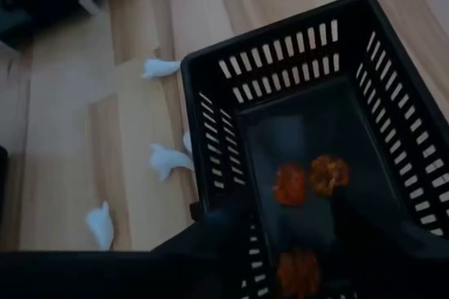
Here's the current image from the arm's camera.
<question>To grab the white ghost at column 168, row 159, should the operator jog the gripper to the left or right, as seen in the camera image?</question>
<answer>left</answer>
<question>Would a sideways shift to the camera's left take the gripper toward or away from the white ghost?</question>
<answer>toward</answer>
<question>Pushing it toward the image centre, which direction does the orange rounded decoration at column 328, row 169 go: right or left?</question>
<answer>left</answer>
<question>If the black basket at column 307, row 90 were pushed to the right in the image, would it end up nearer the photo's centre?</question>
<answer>no</answer>
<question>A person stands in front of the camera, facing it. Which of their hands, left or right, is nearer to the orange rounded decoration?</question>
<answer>left</answer>
